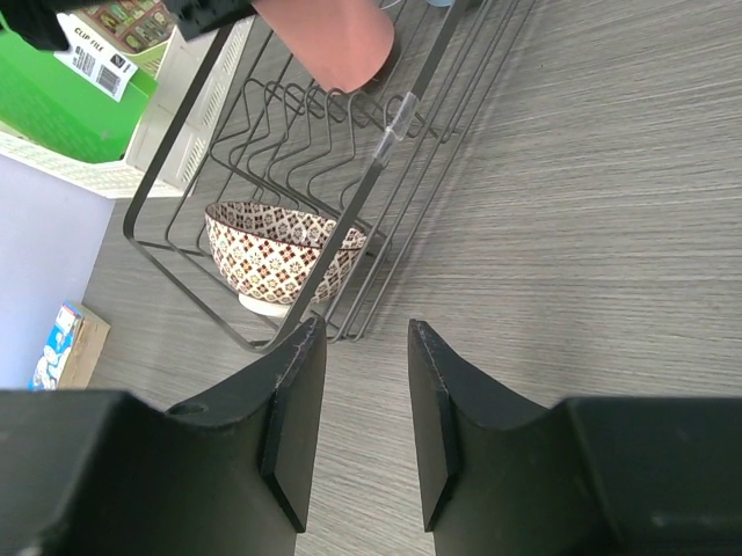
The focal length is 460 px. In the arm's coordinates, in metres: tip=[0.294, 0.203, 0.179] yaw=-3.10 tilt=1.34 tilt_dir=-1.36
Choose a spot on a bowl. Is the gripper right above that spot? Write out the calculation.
Bowl: pixel (267, 248)
Where the gripper would land: (527, 397)
Gap right in the picture ≈ -0.101 m
Gap up in the picture ≈ 0.077 m
Picture right, in the arm's axes = (cos(yaw), sin(yaw)) = (cos(-3.10), sin(-3.10)) = (-0.999, -0.042)
Picture up, in the arm's axes = (-sin(yaw), cos(yaw)) = (0.042, -0.999)
Move = gap right * picture right + gap up * picture up = -0.101 * (-0.999, -0.042) + 0.077 * (0.042, -0.999) = (0.104, -0.073) m
Goal = tip + move = (0.294, 0.203) + (0.104, -0.073) = (0.398, 0.130) m
Distance to move = sqrt(0.104^2 + (-0.073)^2) = 0.127 m
Lined up (within 0.02 m)? 0.127 >= 0.02, so no
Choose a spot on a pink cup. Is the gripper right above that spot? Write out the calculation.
Pink cup: pixel (341, 39)
Where the gripper would land: (527, 397)
Gap right in the picture ≈ -0.086 m
Gap up in the picture ≈ 0.280 m
Picture right, in the arm's axes = (cos(yaw), sin(yaw)) = (cos(-3.10), sin(-3.10)) = (-0.999, -0.042)
Picture up, in the arm's axes = (-sin(yaw), cos(yaw)) = (0.042, -0.999)
Move = gap right * picture right + gap up * picture up = -0.086 * (-0.999, -0.042) + 0.280 * (0.042, -0.999) = (0.098, -0.276) m
Goal = tip + move = (0.294, 0.203) + (0.098, -0.276) = (0.392, -0.073) m
Distance to move = sqrt(0.098^2 + (-0.276)^2) = 0.293 m
Lined up (within 0.02 m)? 0.293 >= 0.02, so no
